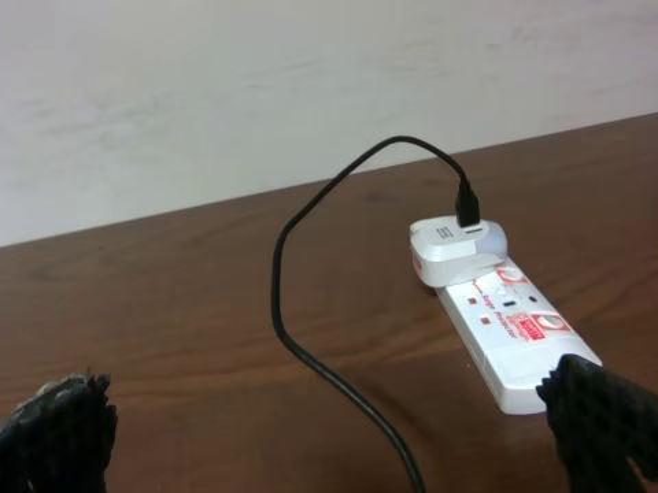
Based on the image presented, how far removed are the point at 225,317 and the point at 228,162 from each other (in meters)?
0.26

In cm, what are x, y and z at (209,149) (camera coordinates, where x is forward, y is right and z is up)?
(57.3, -15.6, 12.6)

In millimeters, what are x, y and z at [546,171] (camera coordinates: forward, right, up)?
(529, 255, 88)

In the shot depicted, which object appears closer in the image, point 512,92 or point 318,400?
point 318,400

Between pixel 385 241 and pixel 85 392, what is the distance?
387 mm

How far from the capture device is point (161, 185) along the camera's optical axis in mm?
589

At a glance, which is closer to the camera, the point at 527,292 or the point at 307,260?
the point at 527,292

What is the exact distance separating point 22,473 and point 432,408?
25.3 centimetres

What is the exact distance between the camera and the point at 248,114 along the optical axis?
21.88 inches

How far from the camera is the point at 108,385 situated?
0.34 metres

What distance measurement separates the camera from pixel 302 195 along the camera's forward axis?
0.59 meters

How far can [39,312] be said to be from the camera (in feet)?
1.49

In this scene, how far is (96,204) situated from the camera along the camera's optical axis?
23.34 inches

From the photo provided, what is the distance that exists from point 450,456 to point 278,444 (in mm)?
103

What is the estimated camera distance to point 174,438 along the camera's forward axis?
0.29 meters

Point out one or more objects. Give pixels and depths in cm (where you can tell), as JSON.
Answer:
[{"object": "cable", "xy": [277, 289]}, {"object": "socket", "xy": [503, 322], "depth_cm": 29.9}]

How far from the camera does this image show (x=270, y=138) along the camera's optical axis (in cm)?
57.4

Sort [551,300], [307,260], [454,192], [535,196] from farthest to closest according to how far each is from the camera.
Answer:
1. [454,192]
2. [535,196]
3. [307,260]
4. [551,300]
